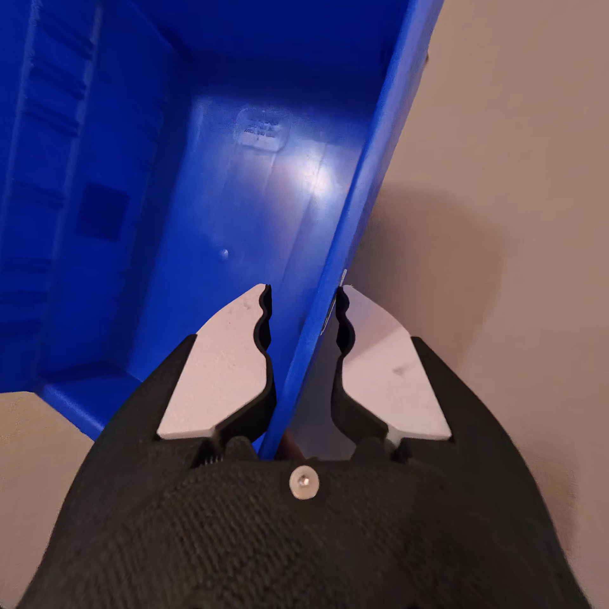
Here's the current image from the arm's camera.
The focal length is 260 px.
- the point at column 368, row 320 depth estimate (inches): 3.9
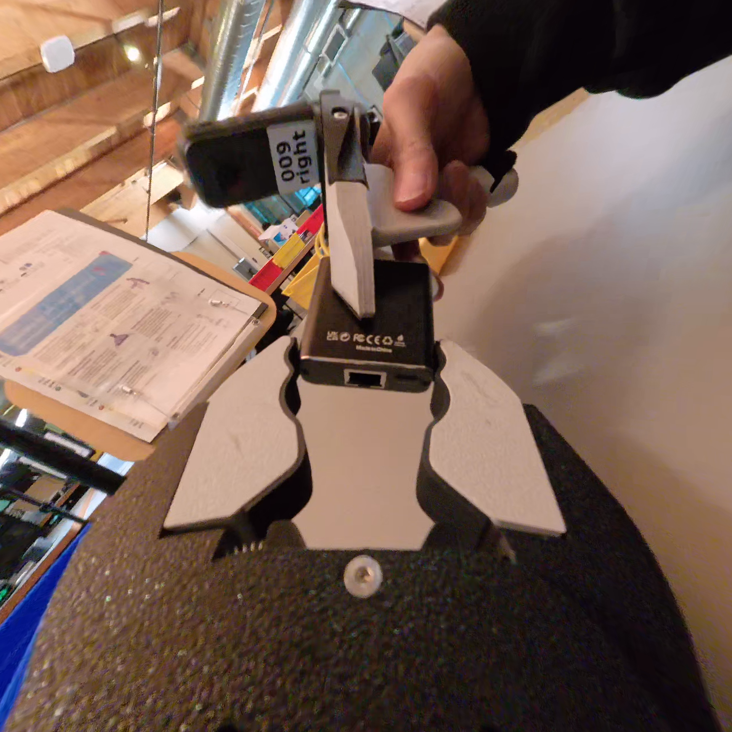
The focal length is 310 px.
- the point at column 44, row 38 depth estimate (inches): 94.8
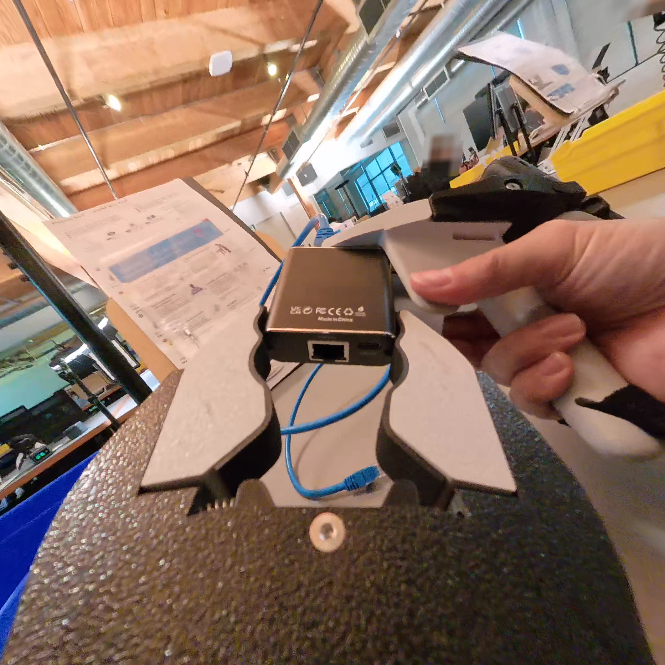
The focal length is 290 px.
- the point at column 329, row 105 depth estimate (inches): 174.3
